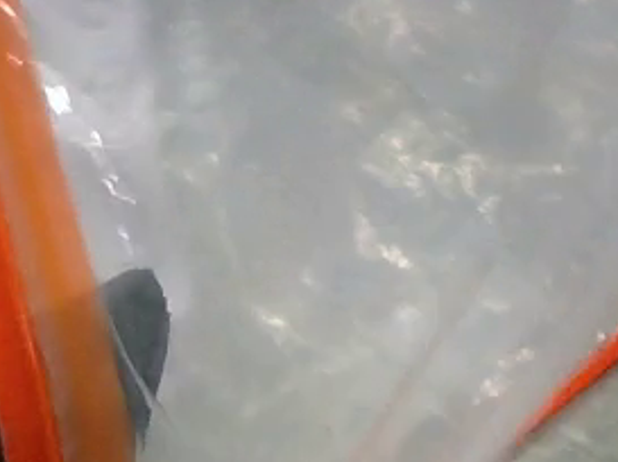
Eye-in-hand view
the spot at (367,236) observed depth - 50.8 cm
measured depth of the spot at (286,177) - 53.3 cm
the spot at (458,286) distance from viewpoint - 48.3 cm
